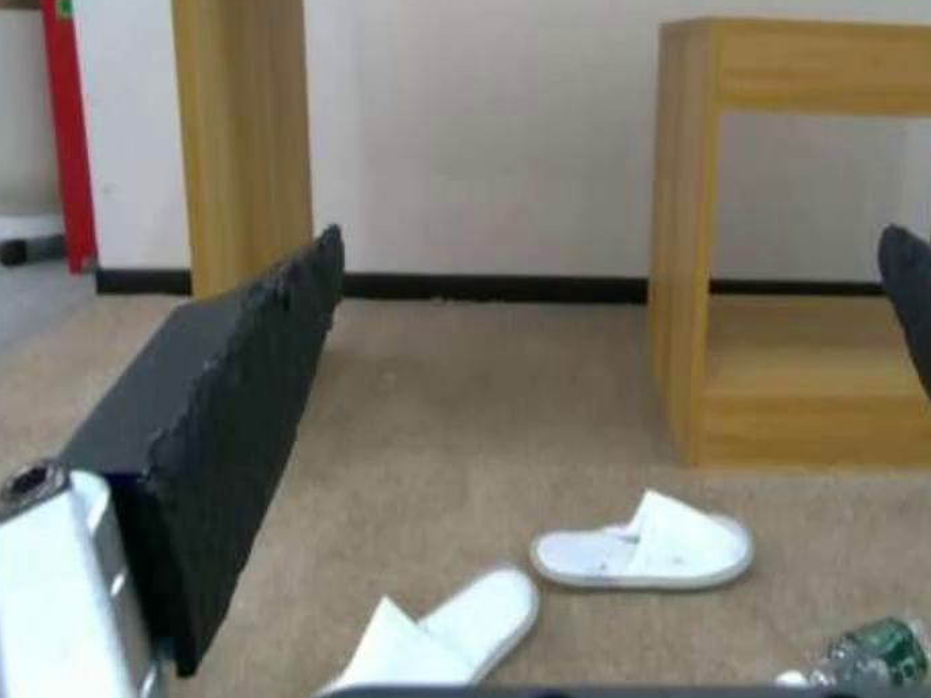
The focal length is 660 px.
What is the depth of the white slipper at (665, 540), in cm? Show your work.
Actual size ≈ 23.3 cm
Edge pixels: (536, 540), (751, 540)
Size in the image = 751 − 536 = 215 px
Distance from the camera = focal length × actual size / size in the image = 660 × 23.3 / 215 = 71.5 cm
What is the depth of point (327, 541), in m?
0.744
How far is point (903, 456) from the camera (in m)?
0.879
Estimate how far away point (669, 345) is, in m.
0.991
